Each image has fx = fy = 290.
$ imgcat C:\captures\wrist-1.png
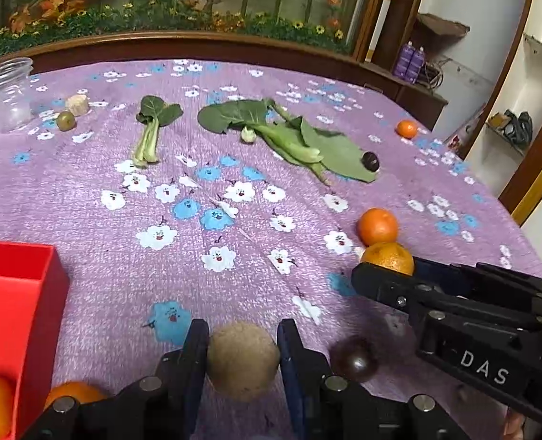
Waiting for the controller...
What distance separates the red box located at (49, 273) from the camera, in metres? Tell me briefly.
0.115 meters or so.
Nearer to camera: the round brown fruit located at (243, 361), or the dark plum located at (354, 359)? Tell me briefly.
Should be the round brown fruit.
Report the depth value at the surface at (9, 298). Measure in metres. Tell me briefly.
About 0.118 meters from the camera.
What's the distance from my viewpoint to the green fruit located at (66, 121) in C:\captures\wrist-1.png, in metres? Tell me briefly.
0.258 meters from the camera.
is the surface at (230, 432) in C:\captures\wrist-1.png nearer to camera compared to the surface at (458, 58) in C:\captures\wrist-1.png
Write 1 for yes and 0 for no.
1
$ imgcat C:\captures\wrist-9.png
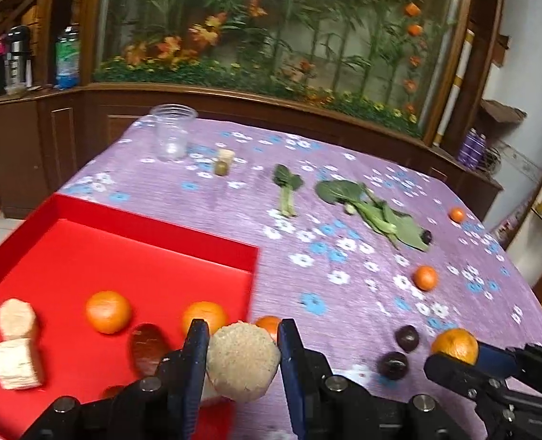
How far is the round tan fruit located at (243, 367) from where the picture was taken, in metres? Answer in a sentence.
The depth is 0.099 meters.
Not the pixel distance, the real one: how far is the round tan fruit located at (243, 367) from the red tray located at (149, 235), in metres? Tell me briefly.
Approximately 0.214 meters.
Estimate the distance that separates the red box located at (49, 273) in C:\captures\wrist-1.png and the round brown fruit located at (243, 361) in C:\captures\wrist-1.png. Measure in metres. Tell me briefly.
About 0.107 meters, straight-line.
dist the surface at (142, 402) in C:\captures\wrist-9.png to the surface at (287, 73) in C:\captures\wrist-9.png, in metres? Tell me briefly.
Best guess: 1.442 meters.
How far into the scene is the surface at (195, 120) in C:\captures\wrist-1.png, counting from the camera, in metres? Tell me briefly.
About 0.325 meters.
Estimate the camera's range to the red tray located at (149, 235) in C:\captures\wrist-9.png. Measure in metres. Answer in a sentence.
It's 0.276 meters away.
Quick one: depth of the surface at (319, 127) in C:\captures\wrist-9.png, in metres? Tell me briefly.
Maybe 1.349 meters.
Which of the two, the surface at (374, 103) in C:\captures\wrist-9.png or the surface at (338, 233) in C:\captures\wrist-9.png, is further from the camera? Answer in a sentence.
It's the surface at (374, 103) in C:\captures\wrist-9.png.
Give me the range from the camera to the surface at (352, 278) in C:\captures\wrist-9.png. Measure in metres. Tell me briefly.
Maybe 0.312 meters.
